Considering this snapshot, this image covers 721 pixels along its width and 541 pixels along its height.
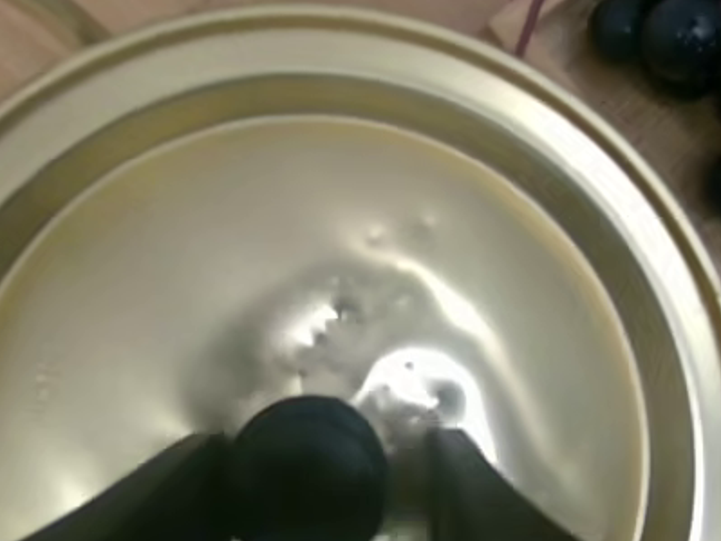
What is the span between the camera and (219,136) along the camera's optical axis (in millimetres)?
141

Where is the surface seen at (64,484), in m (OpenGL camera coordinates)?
(-0.056, -0.040, -0.135)

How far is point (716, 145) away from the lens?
205 mm

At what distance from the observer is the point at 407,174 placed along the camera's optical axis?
13.8 cm

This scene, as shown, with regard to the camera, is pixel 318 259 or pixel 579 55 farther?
pixel 579 55

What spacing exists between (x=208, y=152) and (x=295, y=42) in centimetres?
2.7

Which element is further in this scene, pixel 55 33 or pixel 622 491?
pixel 55 33

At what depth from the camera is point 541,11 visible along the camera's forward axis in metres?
0.19

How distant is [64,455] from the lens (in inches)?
5.32

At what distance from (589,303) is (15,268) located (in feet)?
0.36

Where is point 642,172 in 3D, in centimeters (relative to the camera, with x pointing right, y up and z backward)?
(5.5, 1.9, -13.4)

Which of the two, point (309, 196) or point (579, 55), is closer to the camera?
point (309, 196)

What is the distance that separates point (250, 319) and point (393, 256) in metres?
0.03

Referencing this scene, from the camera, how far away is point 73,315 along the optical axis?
5.42 inches

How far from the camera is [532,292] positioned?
0.14 m

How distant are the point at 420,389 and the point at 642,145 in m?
0.12

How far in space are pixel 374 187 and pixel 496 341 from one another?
0.04 metres

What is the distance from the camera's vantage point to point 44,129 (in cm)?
13.0

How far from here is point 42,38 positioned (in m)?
0.21

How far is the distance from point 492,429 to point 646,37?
11.0cm

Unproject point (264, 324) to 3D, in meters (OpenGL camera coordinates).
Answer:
(-0.018, -0.011, -0.138)
